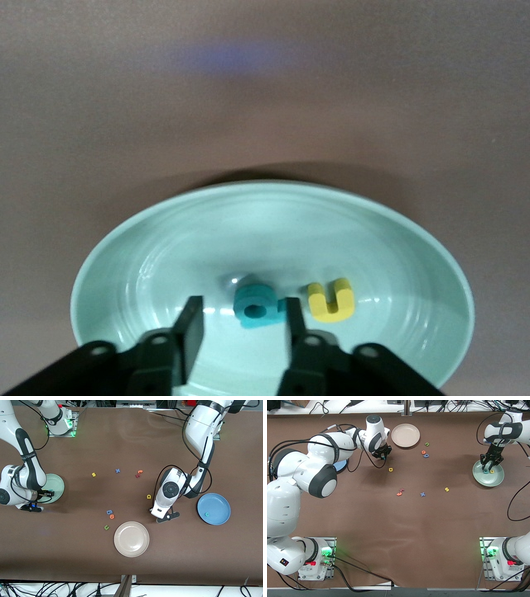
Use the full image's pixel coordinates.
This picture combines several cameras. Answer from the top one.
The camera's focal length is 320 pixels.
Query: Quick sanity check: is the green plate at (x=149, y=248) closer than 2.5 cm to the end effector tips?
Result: Nope
